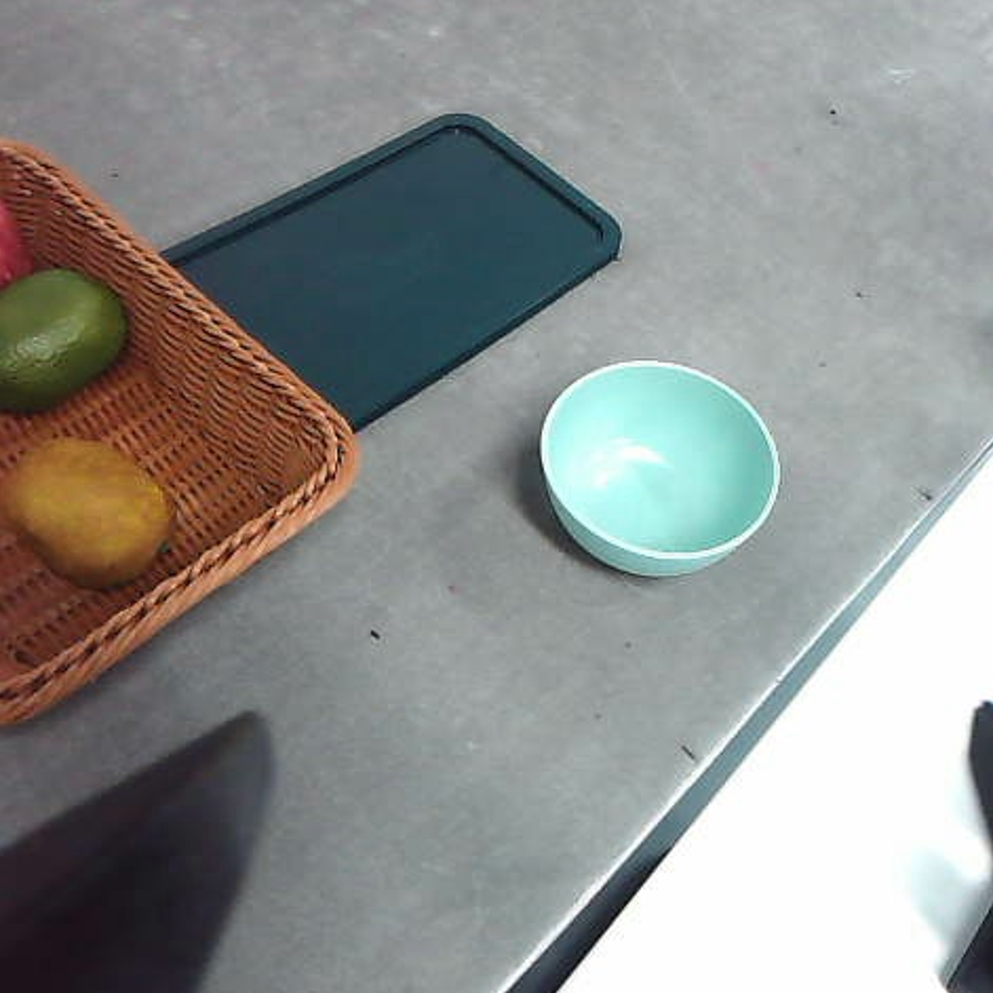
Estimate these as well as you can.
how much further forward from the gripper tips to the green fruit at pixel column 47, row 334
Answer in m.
0.339 meters
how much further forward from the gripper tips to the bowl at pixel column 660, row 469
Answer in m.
0.394 meters
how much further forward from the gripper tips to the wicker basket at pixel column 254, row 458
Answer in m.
0.339 meters
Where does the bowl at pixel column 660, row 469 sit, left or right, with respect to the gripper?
right
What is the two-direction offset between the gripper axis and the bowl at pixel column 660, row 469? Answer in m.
0.019 meters right and 0.096 meters down
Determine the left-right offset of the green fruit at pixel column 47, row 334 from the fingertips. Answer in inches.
10.5 inches left
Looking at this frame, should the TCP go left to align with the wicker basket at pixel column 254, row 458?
yep
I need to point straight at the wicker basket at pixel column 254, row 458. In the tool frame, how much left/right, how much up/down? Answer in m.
0.181 meters left and 0.072 meters down
